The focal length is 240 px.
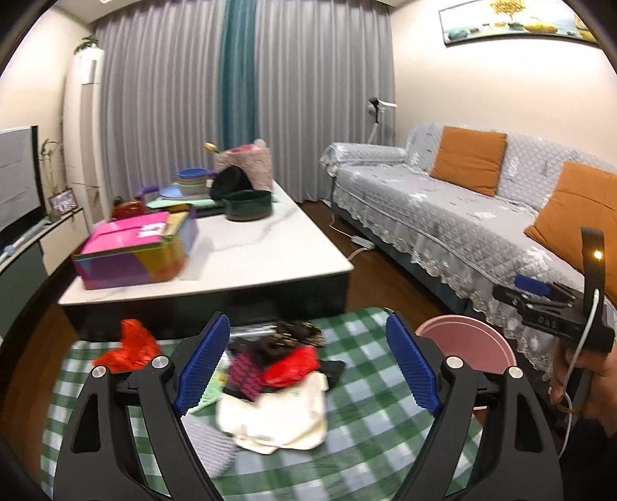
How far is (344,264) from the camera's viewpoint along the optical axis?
0.413 metres

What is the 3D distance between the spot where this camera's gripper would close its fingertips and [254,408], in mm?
210

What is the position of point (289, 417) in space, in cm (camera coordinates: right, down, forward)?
(-2.4, 20.4, 23.8)

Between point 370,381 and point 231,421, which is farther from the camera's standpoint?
point 370,381

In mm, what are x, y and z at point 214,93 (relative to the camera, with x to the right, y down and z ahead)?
(-807, -1350, 1587)

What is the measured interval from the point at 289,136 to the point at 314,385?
2115 millimetres

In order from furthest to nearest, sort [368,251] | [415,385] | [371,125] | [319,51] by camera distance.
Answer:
[371,125], [319,51], [368,251], [415,385]

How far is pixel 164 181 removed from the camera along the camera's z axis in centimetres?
178.0

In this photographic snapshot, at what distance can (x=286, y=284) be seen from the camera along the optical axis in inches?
14.72

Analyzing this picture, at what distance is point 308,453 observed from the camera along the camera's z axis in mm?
205

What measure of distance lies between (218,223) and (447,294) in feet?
2.730

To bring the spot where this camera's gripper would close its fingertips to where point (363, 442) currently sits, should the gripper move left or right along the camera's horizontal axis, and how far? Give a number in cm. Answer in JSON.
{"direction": "right", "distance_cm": 6.8}

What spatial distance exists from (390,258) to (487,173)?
2.537 feet

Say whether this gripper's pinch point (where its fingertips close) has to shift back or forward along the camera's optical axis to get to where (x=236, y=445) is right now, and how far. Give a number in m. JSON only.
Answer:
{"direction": "forward", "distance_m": 0.070}

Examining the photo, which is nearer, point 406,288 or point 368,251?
point 406,288

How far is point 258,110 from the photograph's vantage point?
1.787 meters

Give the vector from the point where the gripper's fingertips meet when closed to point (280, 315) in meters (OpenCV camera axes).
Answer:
(-0.049, 0.076, 0.268)

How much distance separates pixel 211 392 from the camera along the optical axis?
27.4 centimetres

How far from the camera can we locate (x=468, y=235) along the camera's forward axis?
0.661 meters

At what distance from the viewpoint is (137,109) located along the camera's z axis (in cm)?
139.0

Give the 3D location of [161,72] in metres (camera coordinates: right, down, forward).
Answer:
(-1.287, -1.566, 1.321)

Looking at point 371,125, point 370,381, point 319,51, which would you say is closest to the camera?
point 370,381

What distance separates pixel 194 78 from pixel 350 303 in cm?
212.0

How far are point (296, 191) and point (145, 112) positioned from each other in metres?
1.663

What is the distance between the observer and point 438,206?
2.589 ft

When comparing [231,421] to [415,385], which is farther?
[231,421]

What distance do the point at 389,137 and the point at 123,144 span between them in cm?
259.5
